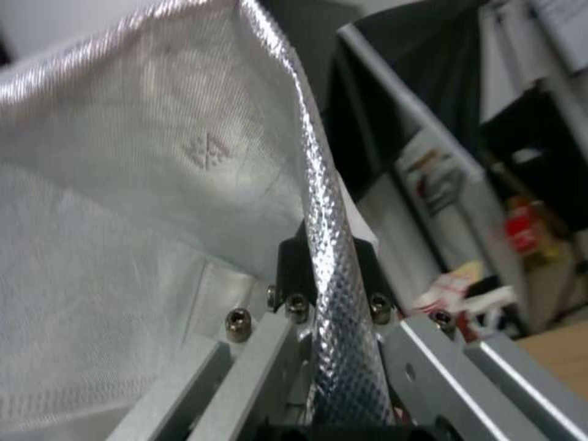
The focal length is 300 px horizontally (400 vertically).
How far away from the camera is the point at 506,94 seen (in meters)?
2.104

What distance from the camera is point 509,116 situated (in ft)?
6.919

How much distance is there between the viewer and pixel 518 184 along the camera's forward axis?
87.19 inches

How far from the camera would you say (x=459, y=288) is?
1.250 metres

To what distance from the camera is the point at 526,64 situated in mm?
2023
